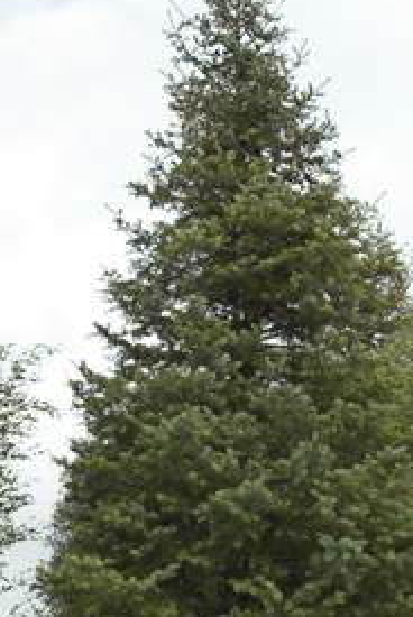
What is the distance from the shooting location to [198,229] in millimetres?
10127

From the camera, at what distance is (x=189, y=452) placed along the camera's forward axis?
30.0 ft

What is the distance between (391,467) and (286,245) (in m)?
2.24

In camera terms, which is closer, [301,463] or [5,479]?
[301,463]

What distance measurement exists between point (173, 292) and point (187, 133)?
1.76 m

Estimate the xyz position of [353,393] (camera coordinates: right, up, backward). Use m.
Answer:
(1.31, -0.76, -10.15)

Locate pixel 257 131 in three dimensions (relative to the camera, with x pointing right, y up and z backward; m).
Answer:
(0.48, 1.65, -11.00)

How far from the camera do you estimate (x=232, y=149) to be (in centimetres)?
1116

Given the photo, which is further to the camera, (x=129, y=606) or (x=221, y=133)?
(x=221, y=133)

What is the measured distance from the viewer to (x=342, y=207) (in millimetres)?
10660

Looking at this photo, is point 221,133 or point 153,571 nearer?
point 153,571

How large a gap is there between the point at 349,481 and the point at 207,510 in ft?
3.79

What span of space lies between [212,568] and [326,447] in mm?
1353

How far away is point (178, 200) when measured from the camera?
11.0 meters

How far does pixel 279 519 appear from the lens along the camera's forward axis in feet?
30.4

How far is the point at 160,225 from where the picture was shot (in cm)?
1075

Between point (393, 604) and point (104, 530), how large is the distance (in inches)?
97.7

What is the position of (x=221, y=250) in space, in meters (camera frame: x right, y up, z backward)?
(0.14, 0.53, -10.63)

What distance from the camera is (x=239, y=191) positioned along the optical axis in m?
10.9

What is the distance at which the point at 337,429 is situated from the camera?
32.1ft

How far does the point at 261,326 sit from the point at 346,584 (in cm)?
278
